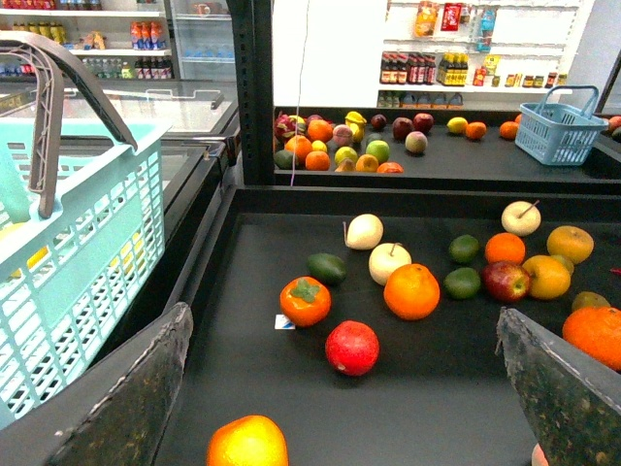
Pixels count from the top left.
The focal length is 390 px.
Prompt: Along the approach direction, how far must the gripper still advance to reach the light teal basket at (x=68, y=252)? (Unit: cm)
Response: 20.2 cm more.

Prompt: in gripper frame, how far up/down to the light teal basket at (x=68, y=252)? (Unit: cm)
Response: The up/down offset of the light teal basket at (x=68, y=252) from the tool axis, in the gripper's frame, is 10.8 cm down.

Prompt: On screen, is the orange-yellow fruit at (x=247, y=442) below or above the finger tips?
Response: The orange-yellow fruit at (x=247, y=442) appears below the finger tips in the image.

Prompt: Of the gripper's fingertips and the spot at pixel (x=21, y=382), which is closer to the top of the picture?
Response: The gripper's fingertips are nearer the top of the picture than the spot at pixel (x=21, y=382).

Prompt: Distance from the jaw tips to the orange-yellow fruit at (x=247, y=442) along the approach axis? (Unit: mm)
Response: That'd be 181 mm.

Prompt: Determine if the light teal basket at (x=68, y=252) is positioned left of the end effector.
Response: Yep.

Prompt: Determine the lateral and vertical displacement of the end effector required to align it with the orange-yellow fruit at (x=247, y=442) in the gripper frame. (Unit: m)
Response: Move 0.078 m to the left and 0.345 m down.

